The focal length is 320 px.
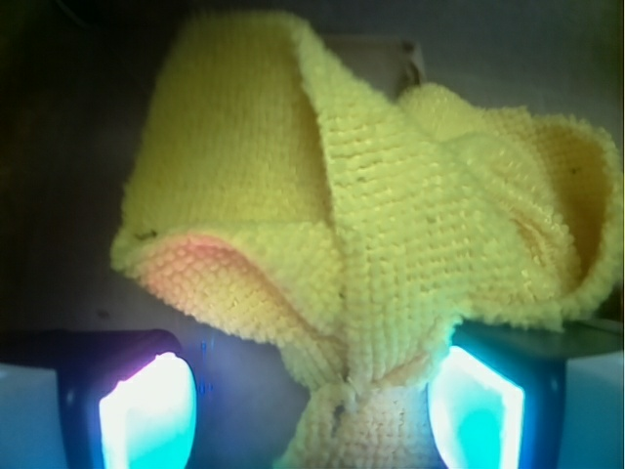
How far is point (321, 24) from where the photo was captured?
0.09 meters

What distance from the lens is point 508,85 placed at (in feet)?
0.29

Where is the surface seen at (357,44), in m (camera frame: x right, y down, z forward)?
(0.017, -0.054, 0.087)

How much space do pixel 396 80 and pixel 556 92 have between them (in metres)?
0.05

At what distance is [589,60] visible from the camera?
0.09m

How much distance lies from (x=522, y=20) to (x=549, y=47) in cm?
1.2

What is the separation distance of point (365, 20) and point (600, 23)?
0.07 meters

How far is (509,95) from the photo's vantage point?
3.53 inches

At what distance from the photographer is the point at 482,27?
0.09m

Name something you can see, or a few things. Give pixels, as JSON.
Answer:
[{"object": "yellow cloth", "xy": [380, 244]}]

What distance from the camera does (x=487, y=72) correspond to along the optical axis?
0.09m

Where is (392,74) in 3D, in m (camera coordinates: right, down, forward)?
(0.027, -0.046, 0.088)

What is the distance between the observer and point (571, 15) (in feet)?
0.27

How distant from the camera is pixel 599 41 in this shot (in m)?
0.08
